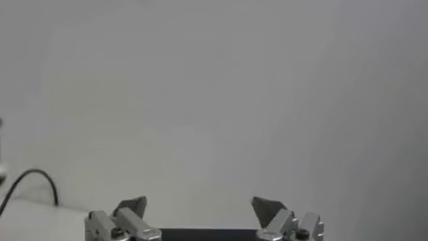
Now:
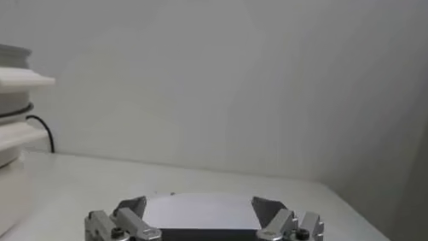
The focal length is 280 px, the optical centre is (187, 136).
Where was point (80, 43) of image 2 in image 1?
[84, 93]
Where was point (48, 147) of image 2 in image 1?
[51, 199]
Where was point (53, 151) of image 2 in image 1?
[56, 204]
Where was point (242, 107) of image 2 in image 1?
[260, 164]
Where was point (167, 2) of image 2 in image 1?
[174, 49]
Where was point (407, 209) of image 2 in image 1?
out of view
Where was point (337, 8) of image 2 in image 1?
[375, 49]
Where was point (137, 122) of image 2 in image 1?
[142, 178]
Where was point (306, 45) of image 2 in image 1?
[337, 94]
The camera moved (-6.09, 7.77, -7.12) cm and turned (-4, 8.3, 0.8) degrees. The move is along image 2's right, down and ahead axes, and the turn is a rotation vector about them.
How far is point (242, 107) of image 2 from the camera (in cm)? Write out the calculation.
Match in image 1: (260, 164)
Lens distortion: small
Without the rotation = (260, 164) rotated by (4, -8.3, -0.8) degrees = (218, 143)
Disparity in y = 143 - 107 = 36 px
Pixels from centre = 143 - 136 = 7 px
Depth = (focal length * move down - pixels from centre * move ahead) / disparity = (280 * 7.77 - 7 * (-7.12)) / 36 = (2175.6 - (-49.84)) / 36 = 2225.44 / 36 = 61.8 cm
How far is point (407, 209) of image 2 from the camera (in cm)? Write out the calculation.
Match in image 1: out of view, so can't triangulate
Depth ≈ 65.2 cm
